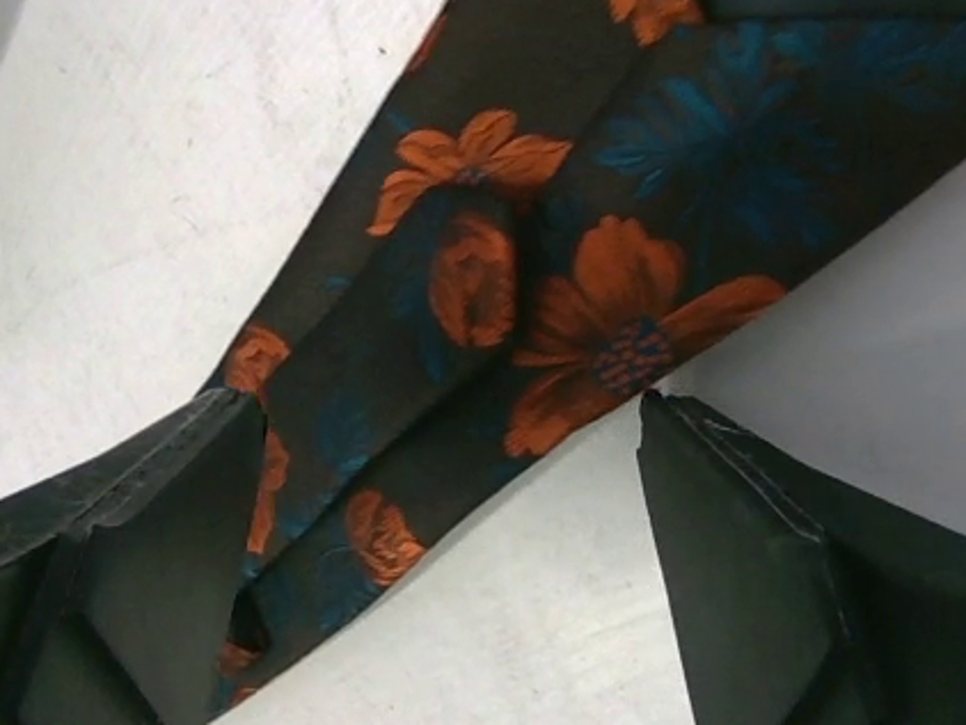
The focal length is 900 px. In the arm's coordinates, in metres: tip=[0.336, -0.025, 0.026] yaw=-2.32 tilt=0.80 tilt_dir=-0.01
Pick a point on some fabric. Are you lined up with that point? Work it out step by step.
Fabric: at (598, 172)
Spot straight below the gripper: (461, 352)
Gap right in the picture ≈ 0.020 m
Gap up in the picture ≈ 0.033 m
Picture right, in the arm's axes = (cos(yaw), sin(yaw)) = (cos(-2.32), sin(-2.32)) = (-0.681, -0.732)
Picture up, in the arm's axes = (-sin(yaw), cos(yaw)) = (0.732, -0.681)
Move = gap right × picture right + gap up × picture up = 0.020 × (-0.681, -0.732) + 0.033 × (0.732, -0.681) = (0.011, -0.037) m
Goal = tip + move = (0.336, -0.025) + (0.011, -0.037) = (0.347, -0.062) m
Length of the move = √(0.011² + (-0.037)²) = 0.039 m
Lined up (within 0.02 m)? 0.039 ≥ 0.02, so no
